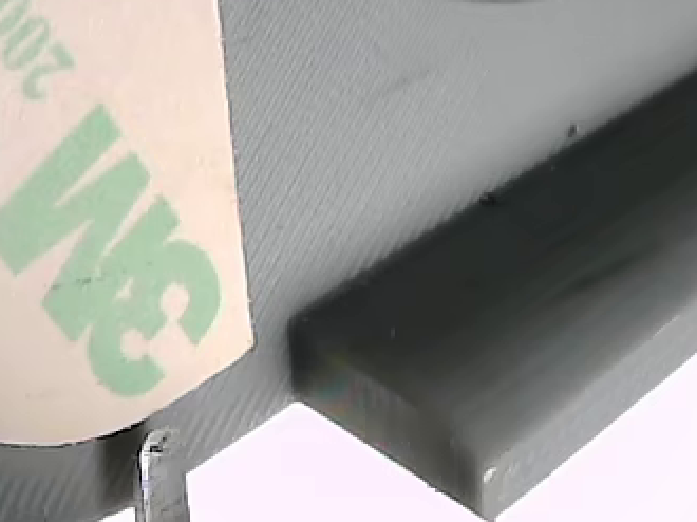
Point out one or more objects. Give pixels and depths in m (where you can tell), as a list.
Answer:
- raised bar [636,222]: 0.130 m
- thin metal blade [161,520]

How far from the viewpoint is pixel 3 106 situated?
0.09 metres

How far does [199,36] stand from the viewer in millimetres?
98

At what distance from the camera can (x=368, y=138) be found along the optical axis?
0.384ft

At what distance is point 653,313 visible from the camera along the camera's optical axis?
0.12 metres

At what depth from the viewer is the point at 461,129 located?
0.413 feet

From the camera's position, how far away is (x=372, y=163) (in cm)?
11.9

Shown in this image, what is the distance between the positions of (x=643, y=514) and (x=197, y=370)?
0.23m

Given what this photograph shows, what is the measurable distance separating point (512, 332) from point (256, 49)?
0.03 meters

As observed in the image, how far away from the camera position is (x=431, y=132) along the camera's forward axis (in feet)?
0.40

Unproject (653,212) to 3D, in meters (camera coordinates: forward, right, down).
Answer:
(0.131, 0.028, -0.005)

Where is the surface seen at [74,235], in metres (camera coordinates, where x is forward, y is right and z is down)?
(0.097, -0.019, -0.002)

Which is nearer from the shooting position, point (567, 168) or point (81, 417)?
point (81, 417)

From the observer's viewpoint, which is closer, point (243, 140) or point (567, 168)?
point (243, 140)

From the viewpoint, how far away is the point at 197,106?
101mm

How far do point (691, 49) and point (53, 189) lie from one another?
8.0 cm

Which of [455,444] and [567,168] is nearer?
[455,444]
